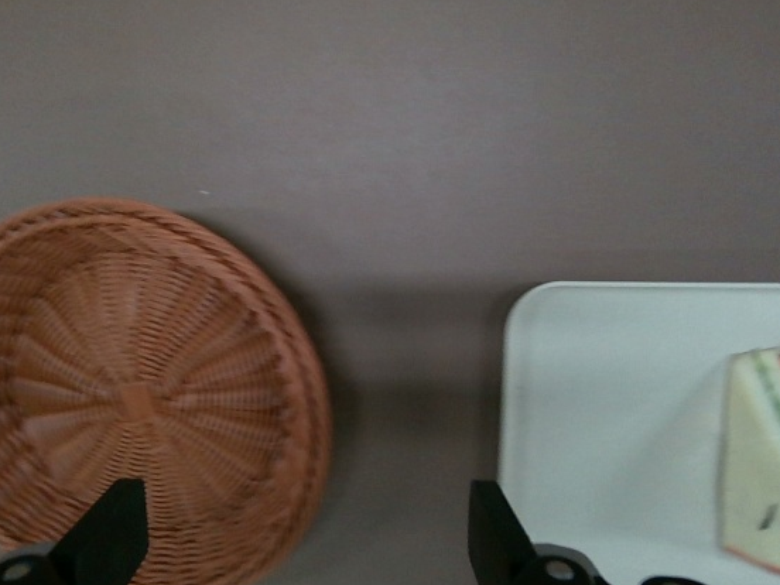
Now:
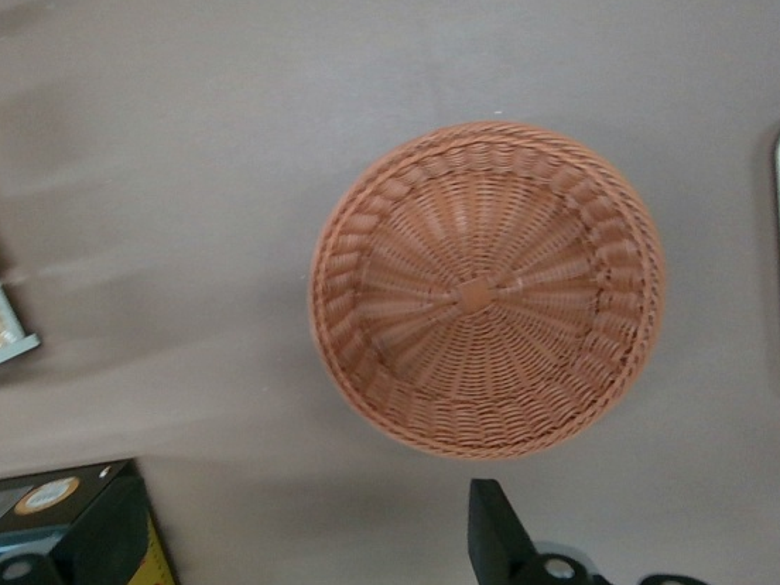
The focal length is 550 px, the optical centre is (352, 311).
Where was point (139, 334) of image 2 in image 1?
out of view
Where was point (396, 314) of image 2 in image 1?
[53, 399]
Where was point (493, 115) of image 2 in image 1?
[199, 194]
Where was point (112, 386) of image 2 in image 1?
out of view
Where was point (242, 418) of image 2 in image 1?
out of view
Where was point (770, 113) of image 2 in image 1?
[508, 275]
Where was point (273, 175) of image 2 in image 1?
out of view
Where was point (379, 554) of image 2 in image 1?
out of view
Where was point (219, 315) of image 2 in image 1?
out of view
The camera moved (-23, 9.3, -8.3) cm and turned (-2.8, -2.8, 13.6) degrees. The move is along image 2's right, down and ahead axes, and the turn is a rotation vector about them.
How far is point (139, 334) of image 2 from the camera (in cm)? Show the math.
In image 1: out of view, so can't triangulate
Estimated depth ≈ 56.8 cm
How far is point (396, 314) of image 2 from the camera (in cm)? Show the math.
In image 1: (53, 399)
Lens distortion: small
With the camera's turn undone = (53, 399) rotated by (2.8, 2.8, -13.6) degrees = (114, 432)
Parallax in x = 114 − 396 = -282 px
Pixels from centre = 114 − 352 = -238 px
Depth = (focal length × move right − pixels from centre × move ahead) ÷ parallax = (550 × (-23) − (-238) × (-8.3)) ÷ (-282) = (-12650 − 1975.4) ÷ (-282) = -14625.4 ÷ (-282) = 51.9 cm
